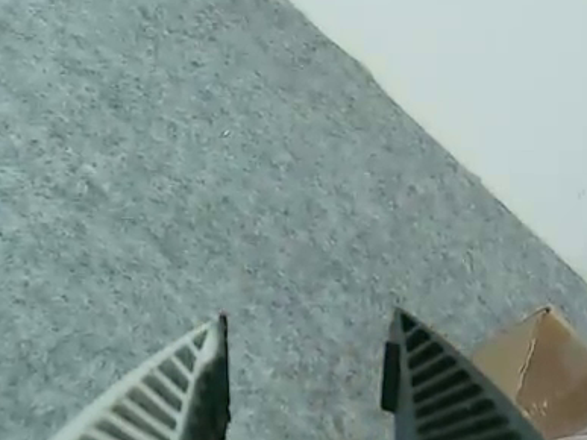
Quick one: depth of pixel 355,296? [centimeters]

roughly 30.3 centimeters

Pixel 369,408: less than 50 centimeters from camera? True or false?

true

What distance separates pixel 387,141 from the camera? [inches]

roughly 15.0 inches

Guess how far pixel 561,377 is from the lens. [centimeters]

roughly 33.5 centimeters

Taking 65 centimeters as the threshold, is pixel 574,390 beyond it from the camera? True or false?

false

